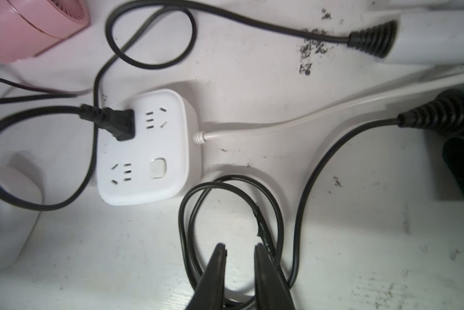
The gripper's remaining advance to be level with the white power strip at pixel column 150, row 168 is 69 mm.
The gripper's remaining advance to be level with the black plug at pixel column 117, row 121 is 81 mm.
The arm's lateral step to align the jaws with the black plug at pixel column 117, row 121 is 106 mm to the left.
The end-effector-frame vertical offset from the gripper line to the black plug at pixel column 117, row 121 comes out to 43 mm up.
The off-center distance of the white power strip at pixel column 150, row 168 from the gripper centerline is 80 mm to the left.
